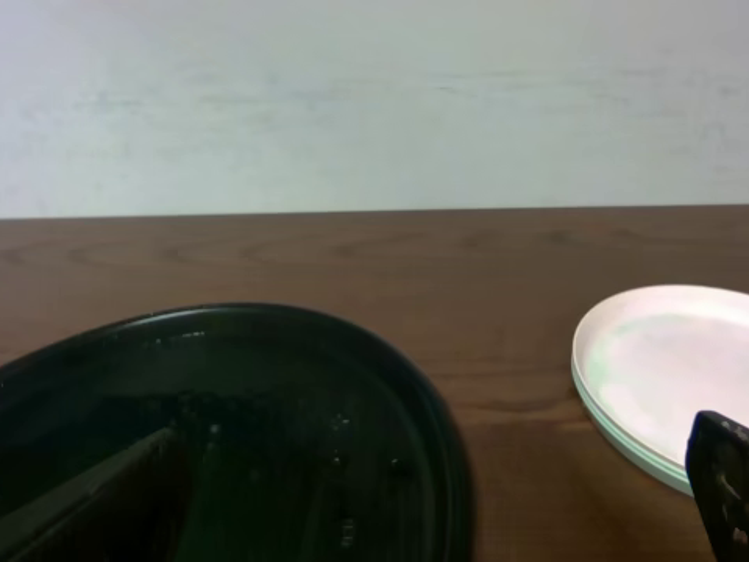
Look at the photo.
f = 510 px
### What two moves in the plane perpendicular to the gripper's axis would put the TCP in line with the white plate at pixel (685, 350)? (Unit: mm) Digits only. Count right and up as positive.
[186, -124]

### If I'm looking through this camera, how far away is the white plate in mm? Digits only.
359

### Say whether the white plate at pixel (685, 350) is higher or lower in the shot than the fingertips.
higher

